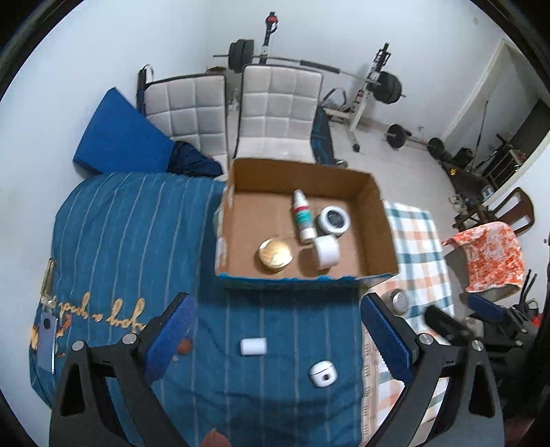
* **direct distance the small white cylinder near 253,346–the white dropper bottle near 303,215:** 0.295 meters
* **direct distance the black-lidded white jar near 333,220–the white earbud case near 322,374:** 0.334 meters
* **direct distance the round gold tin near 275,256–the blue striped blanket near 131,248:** 0.322 meters
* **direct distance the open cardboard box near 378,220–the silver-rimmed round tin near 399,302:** 0.189 meters
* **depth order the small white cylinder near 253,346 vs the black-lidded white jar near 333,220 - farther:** the black-lidded white jar
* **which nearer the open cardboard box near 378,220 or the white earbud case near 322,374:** the white earbud case
